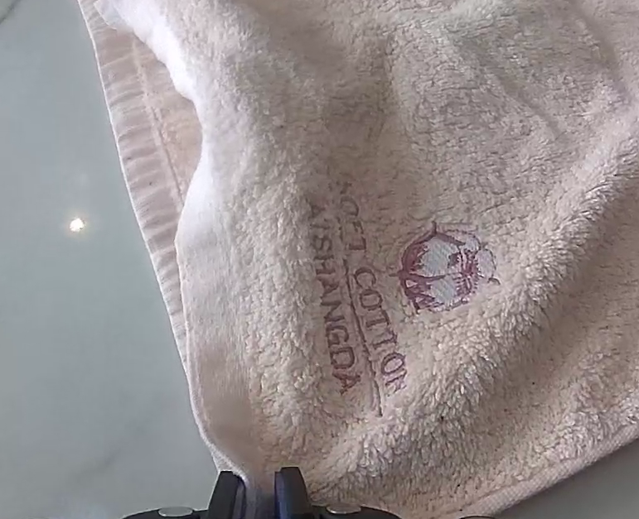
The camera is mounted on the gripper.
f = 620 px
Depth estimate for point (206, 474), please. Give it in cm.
approximately 16.7 cm
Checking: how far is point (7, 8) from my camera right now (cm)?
approximately 28.5 cm
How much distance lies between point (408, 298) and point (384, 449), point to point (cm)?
approximately 4.8 cm
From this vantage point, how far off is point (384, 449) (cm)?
approximately 15.8 cm
